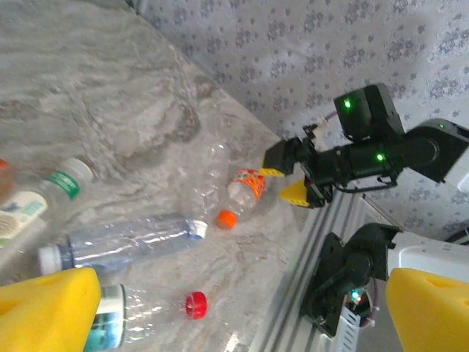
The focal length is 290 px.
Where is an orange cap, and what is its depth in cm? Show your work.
Pixel: (227, 219)
Edge pixels: (217, 215), (234, 224)
Apparent size = √((234 - 217)² + (224 - 215)²) = 19 px
Actual size ≈ 3.1 cm
Depth = focal length · actual size / apparent size = 290 · 3.1 / 19 = 47.3 cm
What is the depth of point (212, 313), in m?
0.395
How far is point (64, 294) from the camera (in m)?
0.077
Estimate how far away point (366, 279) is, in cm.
44.3
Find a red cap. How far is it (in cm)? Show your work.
Pixel: (196, 301)
Edge pixels: (185, 305), (207, 305)
Apparent size = 207 - 185 = 22 px
Actual size ≈ 2.6 cm
Depth = focal length · actual size / apparent size = 290 · 2.6 / 22 = 34.3 cm
